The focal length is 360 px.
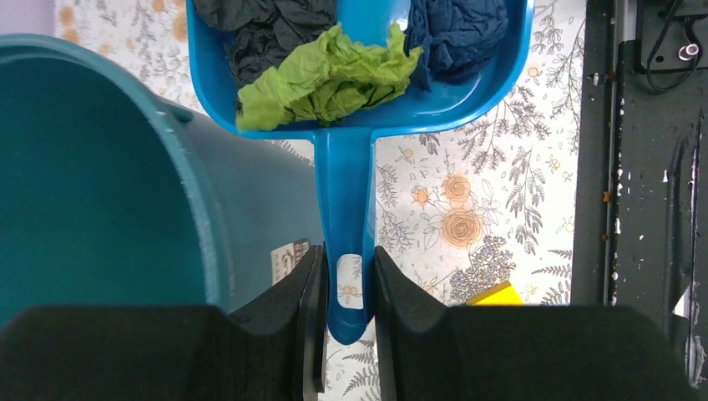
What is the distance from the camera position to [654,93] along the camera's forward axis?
0.332 m

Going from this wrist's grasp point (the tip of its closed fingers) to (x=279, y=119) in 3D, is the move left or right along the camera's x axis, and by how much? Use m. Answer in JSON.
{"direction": "left", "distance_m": 0.022}

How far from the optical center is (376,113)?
127 millimetres

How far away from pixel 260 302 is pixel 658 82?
1.362ft

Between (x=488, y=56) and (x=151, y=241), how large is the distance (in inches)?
13.95

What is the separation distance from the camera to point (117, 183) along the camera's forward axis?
0.999ft

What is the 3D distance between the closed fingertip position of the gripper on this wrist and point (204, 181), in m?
0.065

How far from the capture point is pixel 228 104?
0.424 ft

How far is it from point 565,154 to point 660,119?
0.085 metres

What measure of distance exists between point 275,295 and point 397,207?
0.317 meters

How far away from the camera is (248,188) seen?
0.637 feet

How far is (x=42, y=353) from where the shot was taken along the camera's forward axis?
31 millimetres

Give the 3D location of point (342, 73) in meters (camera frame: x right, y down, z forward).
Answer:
(-0.004, -0.040, 0.109)

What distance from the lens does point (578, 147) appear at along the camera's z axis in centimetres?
35.2

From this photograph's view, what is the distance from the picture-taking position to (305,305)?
89 mm

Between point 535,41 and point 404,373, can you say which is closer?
point 404,373

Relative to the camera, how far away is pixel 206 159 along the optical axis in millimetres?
164

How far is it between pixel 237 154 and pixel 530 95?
0.996ft

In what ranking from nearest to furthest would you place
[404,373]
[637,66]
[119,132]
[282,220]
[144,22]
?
1. [404,373]
2. [282,220]
3. [119,132]
4. [637,66]
5. [144,22]

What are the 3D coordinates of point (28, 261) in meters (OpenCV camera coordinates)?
(-0.243, 0.043, 0.264)

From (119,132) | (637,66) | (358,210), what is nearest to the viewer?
(358,210)

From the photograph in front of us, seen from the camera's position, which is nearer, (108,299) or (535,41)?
(108,299)

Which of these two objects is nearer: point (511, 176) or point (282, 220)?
point (282, 220)

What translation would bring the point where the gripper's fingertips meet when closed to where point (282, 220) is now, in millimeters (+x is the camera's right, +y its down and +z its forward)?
(-45, -8, 83)

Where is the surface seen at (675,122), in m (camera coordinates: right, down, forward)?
(0.295, -0.076, 0.328)

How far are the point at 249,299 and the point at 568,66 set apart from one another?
36.8 centimetres

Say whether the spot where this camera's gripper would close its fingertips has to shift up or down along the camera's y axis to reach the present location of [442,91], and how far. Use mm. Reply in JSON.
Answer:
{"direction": "up", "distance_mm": 58}
